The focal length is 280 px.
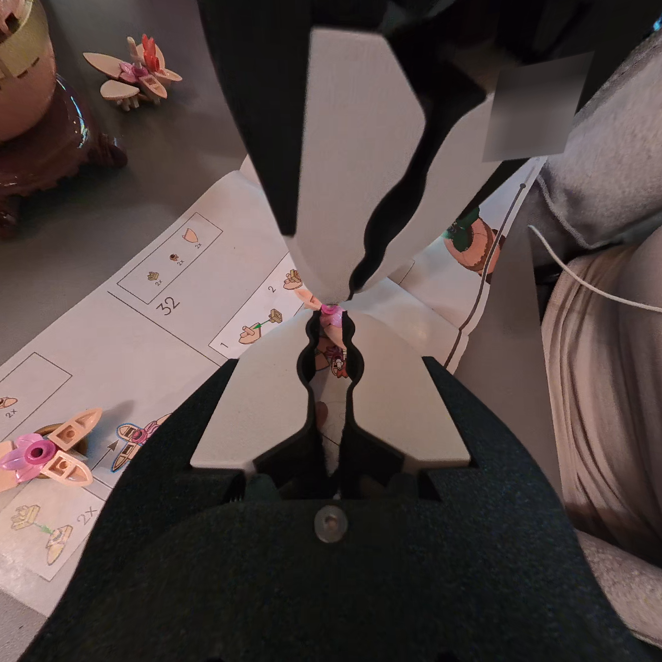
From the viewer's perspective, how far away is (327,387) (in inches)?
5.70

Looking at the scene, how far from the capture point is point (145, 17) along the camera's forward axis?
0.185 meters

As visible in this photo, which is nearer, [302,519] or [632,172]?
[302,519]

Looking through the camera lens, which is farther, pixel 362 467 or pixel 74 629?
pixel 362 467

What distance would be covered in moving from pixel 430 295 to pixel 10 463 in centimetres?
20.6

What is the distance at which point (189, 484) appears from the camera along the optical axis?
0.197 ft

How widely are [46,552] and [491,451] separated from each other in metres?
0.152

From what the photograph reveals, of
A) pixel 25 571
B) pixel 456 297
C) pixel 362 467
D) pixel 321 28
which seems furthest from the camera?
pixel 456 297

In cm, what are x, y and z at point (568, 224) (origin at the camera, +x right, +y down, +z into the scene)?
(21.1, -9.5, 24.7)

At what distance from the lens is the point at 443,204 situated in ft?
0.278

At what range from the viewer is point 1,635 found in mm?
90

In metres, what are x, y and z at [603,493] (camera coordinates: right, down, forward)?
(0.204, 0.122, 0.208)

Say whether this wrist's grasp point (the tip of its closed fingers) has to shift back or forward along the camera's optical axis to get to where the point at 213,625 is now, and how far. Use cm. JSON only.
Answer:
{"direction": "back", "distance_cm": 10.5}

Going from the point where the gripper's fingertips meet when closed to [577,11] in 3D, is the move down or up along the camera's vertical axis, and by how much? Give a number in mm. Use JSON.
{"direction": "up", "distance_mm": 51}

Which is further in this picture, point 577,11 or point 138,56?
point 138,56

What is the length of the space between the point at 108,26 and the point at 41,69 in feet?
0.422

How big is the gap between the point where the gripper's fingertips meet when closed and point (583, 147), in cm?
24.9

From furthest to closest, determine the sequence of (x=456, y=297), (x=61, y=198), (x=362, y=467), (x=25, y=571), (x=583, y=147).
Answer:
(x=583, y=147)
(x=456, y=297)
(x=61, y=198)
(x=25, y=571)
(x=362, y=467)

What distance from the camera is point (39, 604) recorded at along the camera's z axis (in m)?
0.095

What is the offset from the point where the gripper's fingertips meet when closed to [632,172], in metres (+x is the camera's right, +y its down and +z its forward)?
(0.220, -0.107, 0.059)

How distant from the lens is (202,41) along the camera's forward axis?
193 millimetres

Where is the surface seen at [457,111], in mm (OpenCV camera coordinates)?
(28, -49, 62)

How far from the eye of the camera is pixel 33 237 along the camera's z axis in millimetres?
128

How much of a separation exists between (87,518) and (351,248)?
138 millimetres

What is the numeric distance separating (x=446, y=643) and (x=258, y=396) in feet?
0.201

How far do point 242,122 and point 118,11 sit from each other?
248mm

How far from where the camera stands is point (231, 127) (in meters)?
0.178
